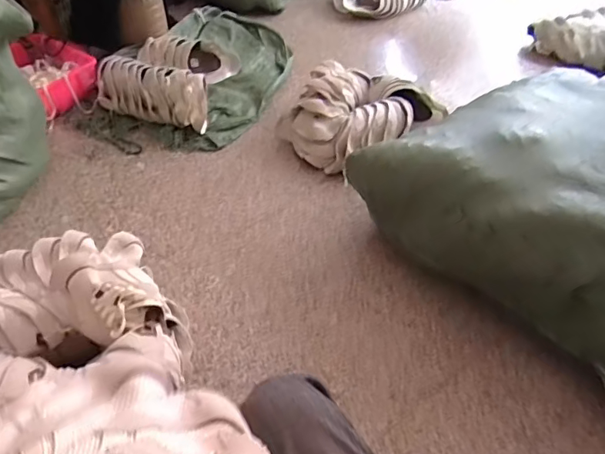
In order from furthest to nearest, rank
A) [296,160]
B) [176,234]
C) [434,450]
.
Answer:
[296,160], [176,234], [434,450]

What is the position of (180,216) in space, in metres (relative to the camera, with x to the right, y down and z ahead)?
(-0.336, -0.029, 1.311)

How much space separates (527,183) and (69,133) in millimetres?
1355

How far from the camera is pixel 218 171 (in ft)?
4.754

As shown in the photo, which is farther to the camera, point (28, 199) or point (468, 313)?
point (28, 199)

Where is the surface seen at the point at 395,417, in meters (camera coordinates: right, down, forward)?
(0.184, 0.377, 0.942)

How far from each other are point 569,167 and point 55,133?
4.846 ft

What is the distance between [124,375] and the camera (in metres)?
0.387

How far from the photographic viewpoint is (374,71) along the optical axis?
78.58 inches

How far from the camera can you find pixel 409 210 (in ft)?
3.613

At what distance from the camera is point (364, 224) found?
4.293 feet

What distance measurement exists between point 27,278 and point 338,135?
36.60 inches

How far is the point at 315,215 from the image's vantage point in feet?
4.370

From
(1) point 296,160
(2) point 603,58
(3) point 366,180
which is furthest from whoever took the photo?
(2) point 603,58

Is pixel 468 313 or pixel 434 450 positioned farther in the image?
pixel 468 313

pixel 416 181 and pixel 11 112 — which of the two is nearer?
pixel 416 181

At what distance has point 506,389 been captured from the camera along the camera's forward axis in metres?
0.983

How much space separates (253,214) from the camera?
52.11 inches

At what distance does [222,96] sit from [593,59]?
5.697ft

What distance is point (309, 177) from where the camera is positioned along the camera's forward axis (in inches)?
56.76

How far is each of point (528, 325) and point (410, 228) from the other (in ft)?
1.054

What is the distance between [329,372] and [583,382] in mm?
515

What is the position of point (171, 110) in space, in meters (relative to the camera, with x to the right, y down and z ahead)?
(-0.422, -0.375, 1.530)
